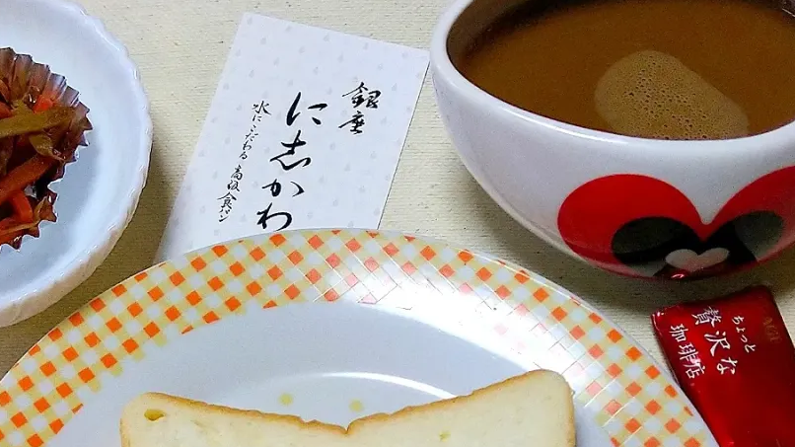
Prompt: Find the depth of the white paper card. Roughly is fine.
Response: 46 cm.

